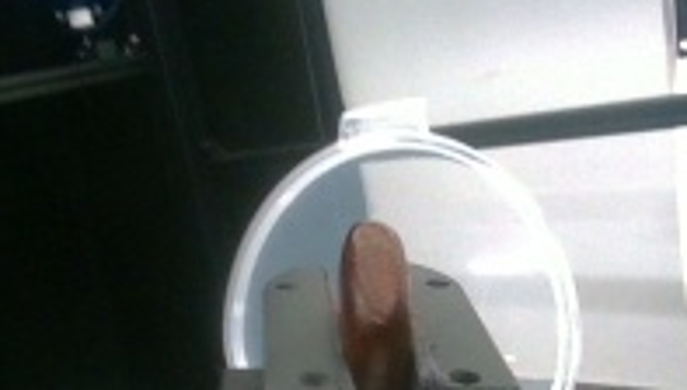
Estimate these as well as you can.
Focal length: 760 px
Input: Say the depth of pixel <437, 168>.
(a) 0.45 m
(b) 0.20 m
(c) 0.30 m
(d) 0.69 m
Output: c
Input: Along the viewing direction, how far away is pixel <552, 67>?
(a) 1.73 m
(b) 0.68 m
(c) 2.76 m
(d) 1.09 m
Output: a
Input: Calculate the distance from pixel <85, 262> to pixel <214, 71>.
(a) 0.47 m
(b) 0.76 m
(c) 1.21 m
Output: a
Input: For this image, is pixel <19, 287> less than 2 m away from the camera?
(a) No
(b) Yes
Output: b
